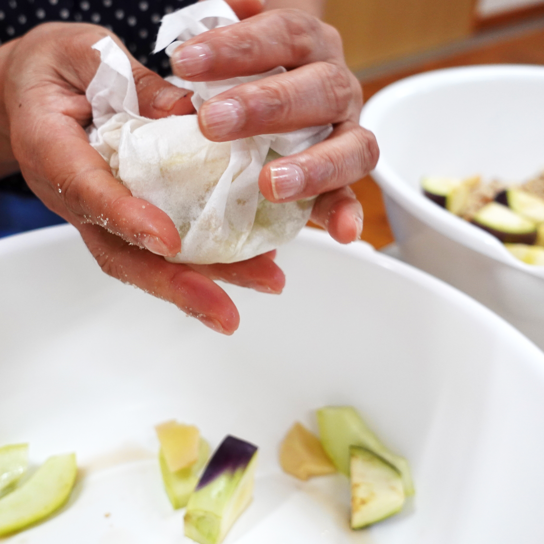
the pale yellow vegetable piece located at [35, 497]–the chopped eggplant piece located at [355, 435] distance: 16 cm.
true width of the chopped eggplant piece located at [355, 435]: 3 cm.
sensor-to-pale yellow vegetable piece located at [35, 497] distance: 36 cm.
